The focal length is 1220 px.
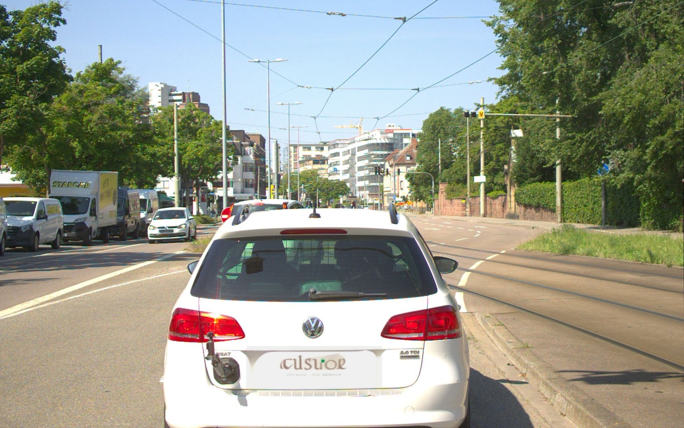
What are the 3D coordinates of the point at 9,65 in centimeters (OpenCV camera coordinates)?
(-1288, -557, 4753)

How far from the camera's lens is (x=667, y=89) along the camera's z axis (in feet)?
146

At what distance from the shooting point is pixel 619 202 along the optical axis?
199 ft

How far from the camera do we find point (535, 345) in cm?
1208

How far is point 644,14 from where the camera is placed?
5103 centimetres

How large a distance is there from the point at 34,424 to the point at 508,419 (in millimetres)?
3322

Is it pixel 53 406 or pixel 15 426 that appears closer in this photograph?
pixel 15 426

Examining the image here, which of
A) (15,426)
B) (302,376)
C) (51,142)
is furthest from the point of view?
(51,142)

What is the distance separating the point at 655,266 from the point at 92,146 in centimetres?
3624

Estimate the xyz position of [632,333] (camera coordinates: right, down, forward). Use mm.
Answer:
(3155, 1326, 13161)

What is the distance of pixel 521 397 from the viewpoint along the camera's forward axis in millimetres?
9519

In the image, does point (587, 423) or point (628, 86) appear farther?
point (628, 86)

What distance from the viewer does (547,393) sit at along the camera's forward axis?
9480 millimetres

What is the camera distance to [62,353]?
40.8 ft

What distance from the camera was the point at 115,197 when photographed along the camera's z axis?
52.7 m

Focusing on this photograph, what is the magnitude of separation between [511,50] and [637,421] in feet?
154

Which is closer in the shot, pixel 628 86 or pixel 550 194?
pixel 628 86

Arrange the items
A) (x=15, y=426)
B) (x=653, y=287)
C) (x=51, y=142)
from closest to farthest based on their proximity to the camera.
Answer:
(x=15, y=426) → (x=653, y=287) → (x=51, y=142)

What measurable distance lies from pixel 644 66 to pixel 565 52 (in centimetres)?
440

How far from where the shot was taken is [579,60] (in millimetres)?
51480

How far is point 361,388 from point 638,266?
21587 mm

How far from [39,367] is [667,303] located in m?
9.37

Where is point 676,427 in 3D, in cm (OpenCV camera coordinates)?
(208, 134, 755)
